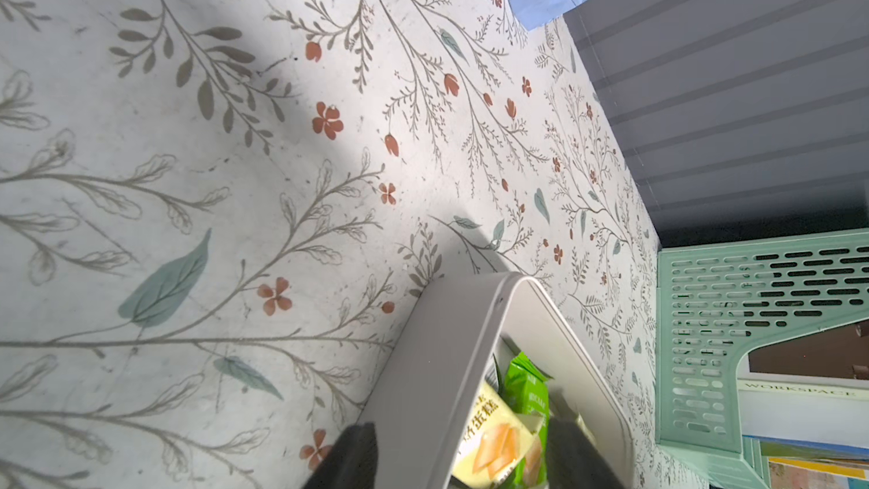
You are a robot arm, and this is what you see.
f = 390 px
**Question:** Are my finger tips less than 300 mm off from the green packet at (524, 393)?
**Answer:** yes

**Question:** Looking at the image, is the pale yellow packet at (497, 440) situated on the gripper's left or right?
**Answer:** right

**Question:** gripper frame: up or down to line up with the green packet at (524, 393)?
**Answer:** down

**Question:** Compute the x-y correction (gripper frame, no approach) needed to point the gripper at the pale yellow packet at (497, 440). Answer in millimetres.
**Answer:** right: 21 mm and down: 93 mm

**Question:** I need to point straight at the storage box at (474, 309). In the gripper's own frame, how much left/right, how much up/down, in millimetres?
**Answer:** right: 9 mm and down: 30 mm

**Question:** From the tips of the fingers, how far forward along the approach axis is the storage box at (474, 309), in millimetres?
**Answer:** roughly 84 mm

